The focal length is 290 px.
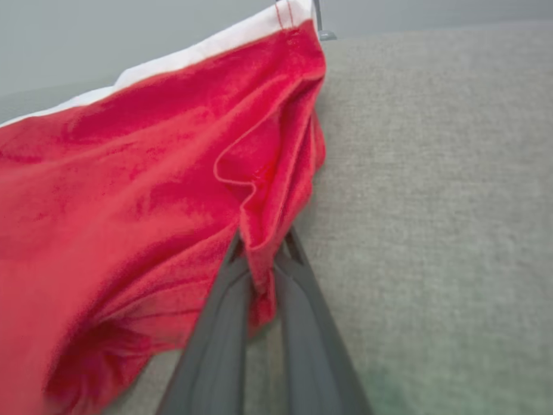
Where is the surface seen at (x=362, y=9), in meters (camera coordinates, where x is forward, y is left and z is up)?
(0.417, -0.123, 0.284)

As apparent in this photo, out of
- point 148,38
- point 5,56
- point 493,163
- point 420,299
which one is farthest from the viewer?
point 5,56

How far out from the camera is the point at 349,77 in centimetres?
17.4

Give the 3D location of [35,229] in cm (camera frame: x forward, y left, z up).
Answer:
(13.7, 11.7, -1.1)

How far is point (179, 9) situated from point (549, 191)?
0.550 metres

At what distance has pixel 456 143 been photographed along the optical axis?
0.408 ft

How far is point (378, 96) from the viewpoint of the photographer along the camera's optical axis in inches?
6.17

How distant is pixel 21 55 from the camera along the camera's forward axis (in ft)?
2.049

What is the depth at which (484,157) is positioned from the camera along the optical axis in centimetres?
11.7

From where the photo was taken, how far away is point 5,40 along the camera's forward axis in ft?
1.964

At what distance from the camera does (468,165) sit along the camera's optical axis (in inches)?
4.57

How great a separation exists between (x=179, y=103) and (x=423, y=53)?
0.149 meters

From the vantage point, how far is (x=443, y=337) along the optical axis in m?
0.083

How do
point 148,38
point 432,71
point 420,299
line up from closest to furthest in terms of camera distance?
point 420,299 → point 432,71 → point 148,38

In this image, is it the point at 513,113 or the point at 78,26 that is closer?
the point at 513,113

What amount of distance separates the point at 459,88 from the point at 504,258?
97 mm

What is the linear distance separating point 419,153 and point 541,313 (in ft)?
0.228

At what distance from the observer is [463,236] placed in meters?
0.099

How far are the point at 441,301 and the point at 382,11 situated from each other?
0.457 metres

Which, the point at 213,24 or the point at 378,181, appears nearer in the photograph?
the point at 378,181

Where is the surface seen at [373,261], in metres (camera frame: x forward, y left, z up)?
(0.100, -0.033, -0.018)

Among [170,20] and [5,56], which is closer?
[170,20]
